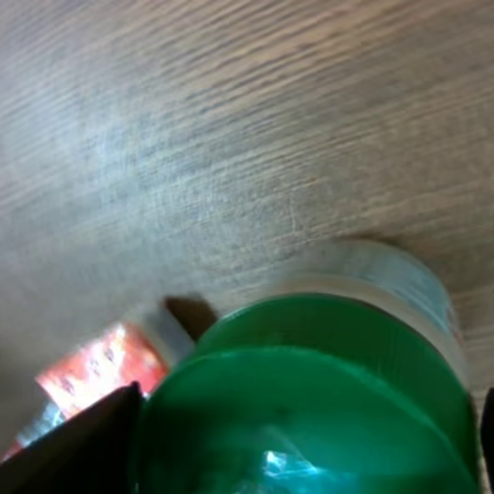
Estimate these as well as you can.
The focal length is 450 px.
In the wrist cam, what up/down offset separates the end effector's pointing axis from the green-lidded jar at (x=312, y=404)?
0.7 in up.
